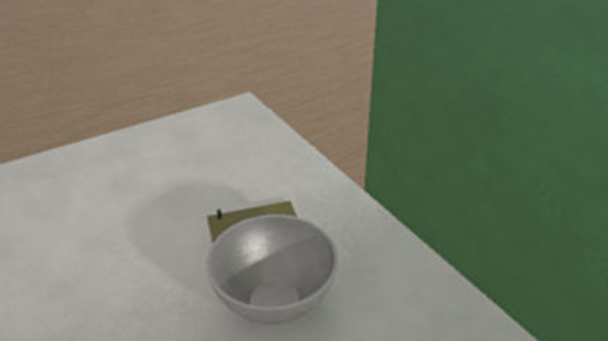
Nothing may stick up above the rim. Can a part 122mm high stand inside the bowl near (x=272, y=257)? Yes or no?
No
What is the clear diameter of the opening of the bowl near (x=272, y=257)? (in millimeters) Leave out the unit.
134
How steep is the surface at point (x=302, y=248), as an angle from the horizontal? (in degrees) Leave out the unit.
61
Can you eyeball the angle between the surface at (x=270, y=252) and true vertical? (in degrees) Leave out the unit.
35
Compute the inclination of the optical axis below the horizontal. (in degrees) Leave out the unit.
36
